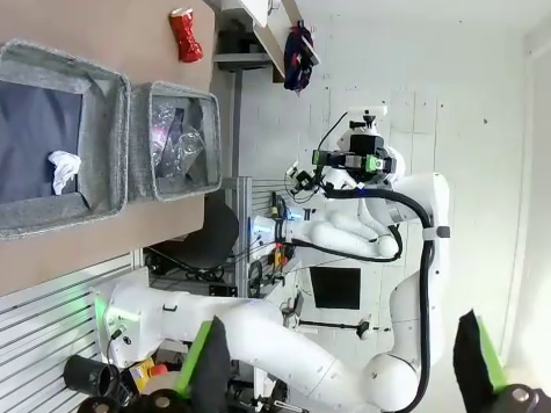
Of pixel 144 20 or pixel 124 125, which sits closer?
pixel 124 125

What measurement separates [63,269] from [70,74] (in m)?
0.30

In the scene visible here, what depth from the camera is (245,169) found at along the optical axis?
3975mm

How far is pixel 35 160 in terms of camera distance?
52.5 cm

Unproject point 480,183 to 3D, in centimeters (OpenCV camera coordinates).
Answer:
(176.7, -20.5, 333.6)

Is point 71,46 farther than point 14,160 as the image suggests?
Yes

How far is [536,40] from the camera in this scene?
283.6 cm

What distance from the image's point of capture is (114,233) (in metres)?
0.74

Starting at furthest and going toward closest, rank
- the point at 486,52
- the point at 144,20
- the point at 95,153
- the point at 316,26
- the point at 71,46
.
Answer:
the point at 316,26, the point at 486,52, the point at 144,20, the point at 95,153, the point at 71,46

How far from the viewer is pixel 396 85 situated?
3.48 metres

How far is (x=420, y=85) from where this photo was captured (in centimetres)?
341.5

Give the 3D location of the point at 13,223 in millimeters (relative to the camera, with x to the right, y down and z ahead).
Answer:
(-351, 20, 486)

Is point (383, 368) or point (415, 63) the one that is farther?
point (415, 63)

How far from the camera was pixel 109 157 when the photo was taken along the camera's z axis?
25.07 inches

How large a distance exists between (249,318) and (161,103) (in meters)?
0.46

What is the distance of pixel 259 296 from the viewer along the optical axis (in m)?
2.27

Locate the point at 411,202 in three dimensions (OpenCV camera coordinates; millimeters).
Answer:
(267, -9, 800)

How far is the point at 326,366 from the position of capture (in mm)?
799

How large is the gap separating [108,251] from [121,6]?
44.4 cm

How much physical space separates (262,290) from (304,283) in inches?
34.51

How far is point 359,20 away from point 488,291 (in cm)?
273.3

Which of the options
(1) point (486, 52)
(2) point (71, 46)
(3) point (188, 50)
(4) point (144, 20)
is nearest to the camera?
(2) point (71, 46)

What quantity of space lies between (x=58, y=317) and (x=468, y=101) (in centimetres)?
349.3
